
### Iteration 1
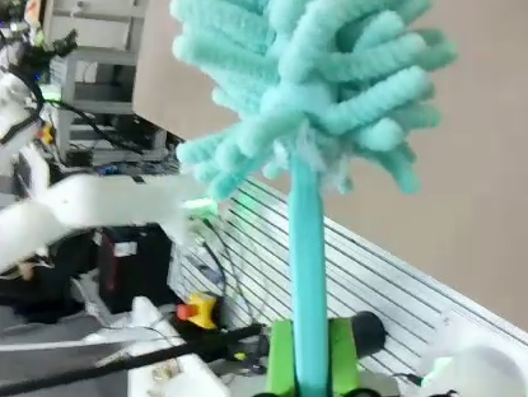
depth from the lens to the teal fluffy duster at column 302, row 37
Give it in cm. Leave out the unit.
9.8

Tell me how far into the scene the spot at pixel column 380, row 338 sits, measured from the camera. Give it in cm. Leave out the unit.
74.7

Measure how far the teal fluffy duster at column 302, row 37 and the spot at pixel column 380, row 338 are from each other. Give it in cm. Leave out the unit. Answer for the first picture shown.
73.2

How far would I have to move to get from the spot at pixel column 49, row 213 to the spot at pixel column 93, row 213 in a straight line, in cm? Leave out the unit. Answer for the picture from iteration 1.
10.4


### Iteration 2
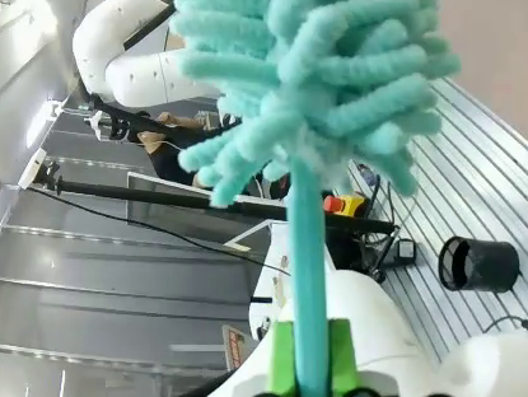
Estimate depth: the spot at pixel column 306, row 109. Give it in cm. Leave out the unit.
10.2

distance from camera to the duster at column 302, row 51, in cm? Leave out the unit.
9.7

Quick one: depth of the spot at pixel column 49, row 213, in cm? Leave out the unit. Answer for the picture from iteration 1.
90.1

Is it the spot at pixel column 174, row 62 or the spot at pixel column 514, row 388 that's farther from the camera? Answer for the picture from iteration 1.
spot at pixel column 174, row 62

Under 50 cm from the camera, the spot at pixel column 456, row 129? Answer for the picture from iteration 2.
No.

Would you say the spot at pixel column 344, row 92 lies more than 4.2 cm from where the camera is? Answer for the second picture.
Yes.

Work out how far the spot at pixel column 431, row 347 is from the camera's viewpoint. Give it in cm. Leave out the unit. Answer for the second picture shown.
77.1

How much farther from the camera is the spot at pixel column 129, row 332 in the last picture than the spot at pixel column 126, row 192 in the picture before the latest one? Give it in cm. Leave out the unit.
236.7

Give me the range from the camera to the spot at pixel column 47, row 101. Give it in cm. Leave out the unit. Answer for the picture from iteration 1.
219.2

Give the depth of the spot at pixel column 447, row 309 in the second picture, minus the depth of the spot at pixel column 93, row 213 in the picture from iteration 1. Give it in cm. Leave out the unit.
-14.7

